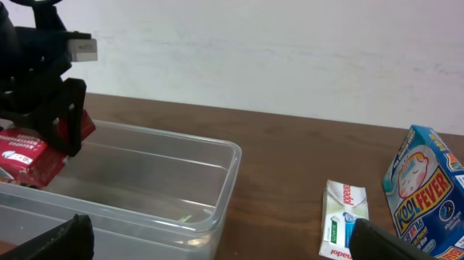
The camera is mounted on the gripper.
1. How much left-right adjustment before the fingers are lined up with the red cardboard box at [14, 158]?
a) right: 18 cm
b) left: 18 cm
b
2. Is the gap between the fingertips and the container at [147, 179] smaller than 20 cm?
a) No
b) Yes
a
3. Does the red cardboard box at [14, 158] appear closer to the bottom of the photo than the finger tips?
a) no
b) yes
a
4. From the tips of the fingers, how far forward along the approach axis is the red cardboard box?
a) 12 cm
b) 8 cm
a
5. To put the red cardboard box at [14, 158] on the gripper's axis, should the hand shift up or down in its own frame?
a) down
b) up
a
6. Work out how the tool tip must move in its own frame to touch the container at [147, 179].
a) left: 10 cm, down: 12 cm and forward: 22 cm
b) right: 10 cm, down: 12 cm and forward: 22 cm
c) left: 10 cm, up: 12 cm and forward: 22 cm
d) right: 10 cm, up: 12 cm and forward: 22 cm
a
